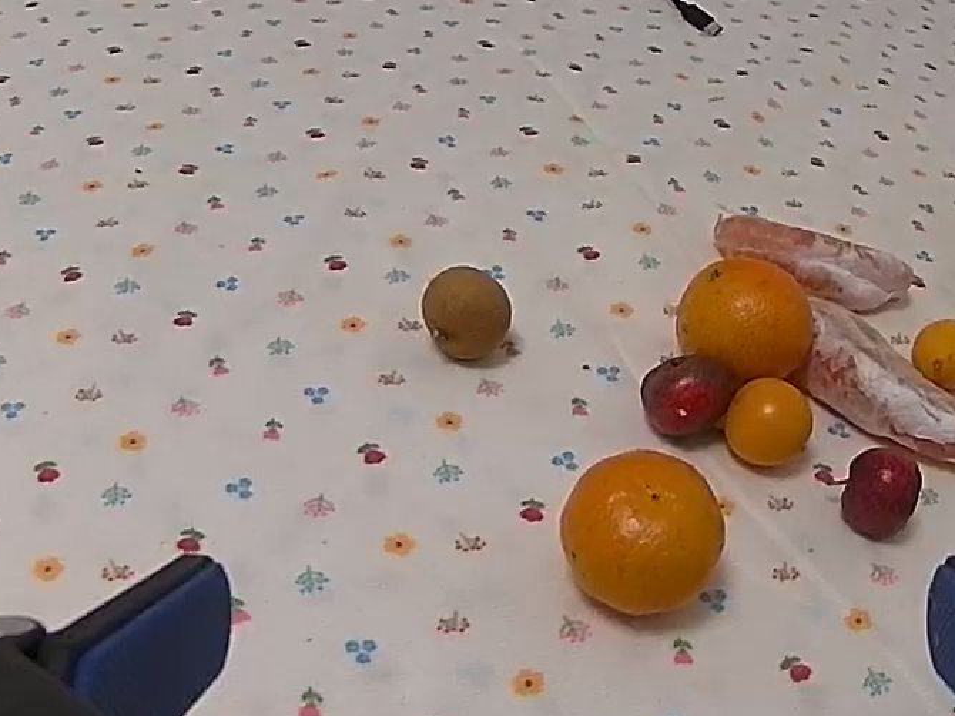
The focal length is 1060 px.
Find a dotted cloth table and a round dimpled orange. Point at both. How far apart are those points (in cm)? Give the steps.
Dotted cloth table: pixel (96, 247), depth ≈ 33.1 cm
Round dimpled orange: pixel (640, 529), depth ≈ 24.1 cm
Offset across the image ≈ 19.2 cm
Depth offset = 33.1 − 24.1 = 9.0 cm
Straight-line distance = √(offset across the image² + depth offset²) = √(19.2² + 9.0²) = 21.2 cm
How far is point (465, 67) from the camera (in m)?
0.479
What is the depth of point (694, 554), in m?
0.244
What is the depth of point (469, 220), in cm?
37.9
